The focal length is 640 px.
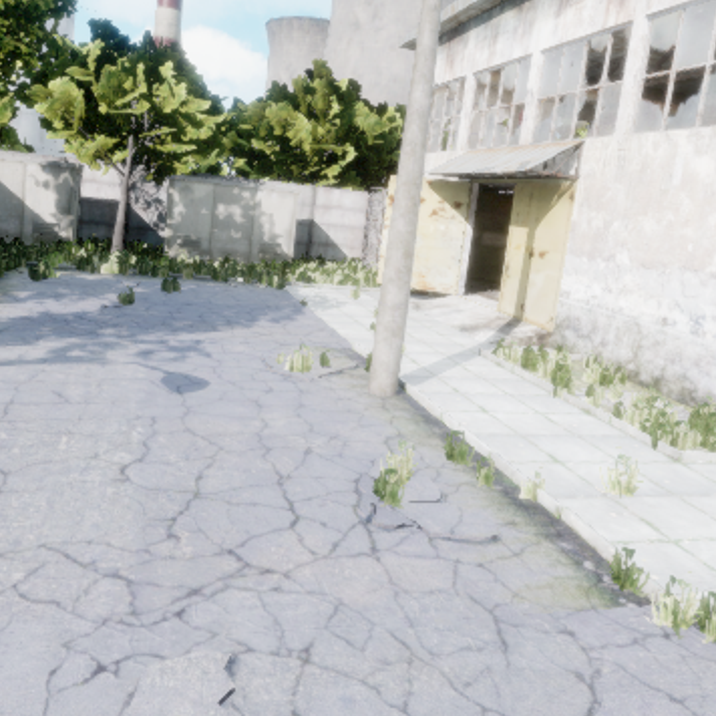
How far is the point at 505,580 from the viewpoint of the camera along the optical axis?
6.17 metres

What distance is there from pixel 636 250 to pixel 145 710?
44.2 feet

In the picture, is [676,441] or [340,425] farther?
[676,441]

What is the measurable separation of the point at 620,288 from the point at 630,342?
1.26 meters

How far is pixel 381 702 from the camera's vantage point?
14.8 feet

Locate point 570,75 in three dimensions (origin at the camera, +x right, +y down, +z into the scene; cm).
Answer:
(942, -1271, 2818)

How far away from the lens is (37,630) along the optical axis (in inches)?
182

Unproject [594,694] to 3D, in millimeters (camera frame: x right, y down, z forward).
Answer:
(1629, 2314, 4920)

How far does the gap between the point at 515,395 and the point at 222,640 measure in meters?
8.56

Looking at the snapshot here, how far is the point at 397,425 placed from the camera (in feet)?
32.2

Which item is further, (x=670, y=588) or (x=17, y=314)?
(x=17, y=314)

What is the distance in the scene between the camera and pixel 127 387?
9859 millimetres

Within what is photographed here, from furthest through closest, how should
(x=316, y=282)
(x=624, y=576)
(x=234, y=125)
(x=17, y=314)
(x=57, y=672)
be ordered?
(x=234, y=125), (x=316, y=282), (x=17, y=314), (x=624, y=576), (x=57, y=672)

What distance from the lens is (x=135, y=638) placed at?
4.71 meters

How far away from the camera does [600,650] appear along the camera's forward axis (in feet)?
17.7

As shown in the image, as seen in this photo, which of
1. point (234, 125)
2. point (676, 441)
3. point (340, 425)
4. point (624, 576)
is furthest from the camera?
point (234, 125)

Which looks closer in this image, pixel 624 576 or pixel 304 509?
pixel 624 576

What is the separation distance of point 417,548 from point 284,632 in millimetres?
1853

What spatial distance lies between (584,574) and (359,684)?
9.21 feet

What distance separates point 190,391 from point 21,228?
18.2 m

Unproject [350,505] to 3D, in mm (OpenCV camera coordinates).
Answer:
(-100, 1540, 7129)

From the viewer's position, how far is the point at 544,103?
24924 mm

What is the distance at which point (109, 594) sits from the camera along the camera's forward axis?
202 inches
